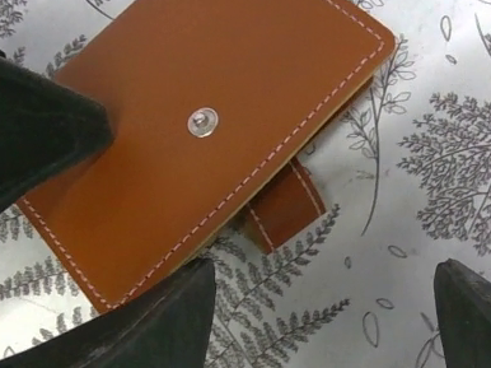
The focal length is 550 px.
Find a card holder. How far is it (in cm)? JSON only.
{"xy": [241, 51], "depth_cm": 15.5}
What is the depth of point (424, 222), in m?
0.164
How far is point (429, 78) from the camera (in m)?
0.175
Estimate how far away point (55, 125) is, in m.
0.134
